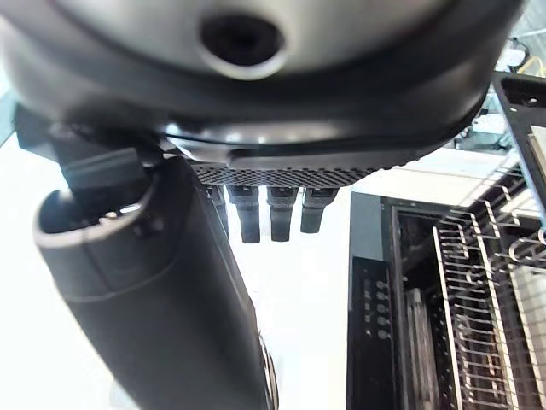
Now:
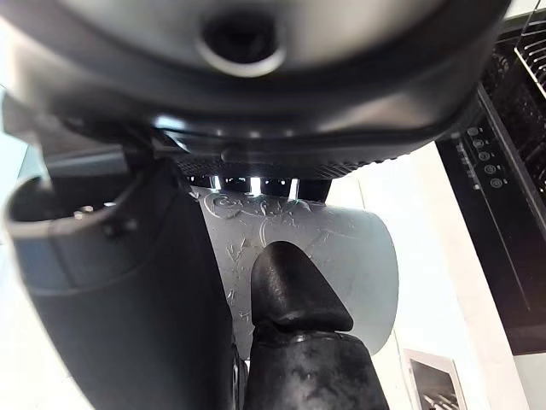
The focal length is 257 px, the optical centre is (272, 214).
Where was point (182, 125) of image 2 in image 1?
moved
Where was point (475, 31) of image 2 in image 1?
on the gripper
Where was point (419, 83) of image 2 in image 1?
on the gripper
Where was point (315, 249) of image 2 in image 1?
out of view
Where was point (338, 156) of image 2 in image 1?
on the gripper
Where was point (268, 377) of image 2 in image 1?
out of view
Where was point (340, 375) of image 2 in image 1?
out of view
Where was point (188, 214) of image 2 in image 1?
on the gripper
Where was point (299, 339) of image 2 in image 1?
out of view
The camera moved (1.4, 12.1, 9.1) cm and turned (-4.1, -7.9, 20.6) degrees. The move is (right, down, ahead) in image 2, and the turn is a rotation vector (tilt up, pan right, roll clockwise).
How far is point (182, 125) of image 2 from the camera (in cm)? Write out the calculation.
In image 1: it moved, so can't triangulate
Depth by eye ~ 5.3 cm
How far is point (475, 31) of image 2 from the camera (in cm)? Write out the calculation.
In image 1: it moves with the camera, so can't triangulate
Depth by eye ~ 4.3 cm
